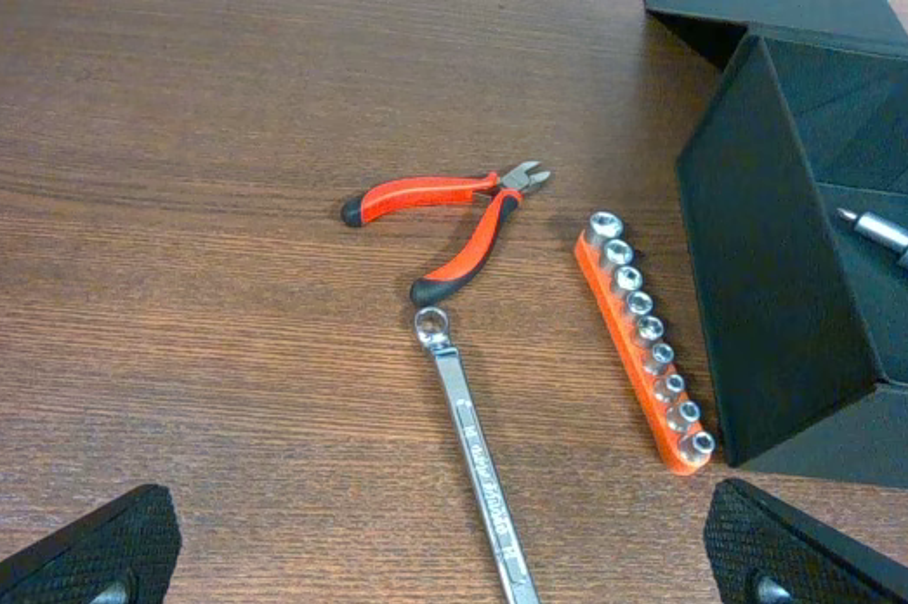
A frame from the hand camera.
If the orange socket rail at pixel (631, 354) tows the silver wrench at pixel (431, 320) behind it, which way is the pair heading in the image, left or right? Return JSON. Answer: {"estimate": "right"}
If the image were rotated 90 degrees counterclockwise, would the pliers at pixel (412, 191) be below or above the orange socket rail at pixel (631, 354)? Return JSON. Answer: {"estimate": "below"}
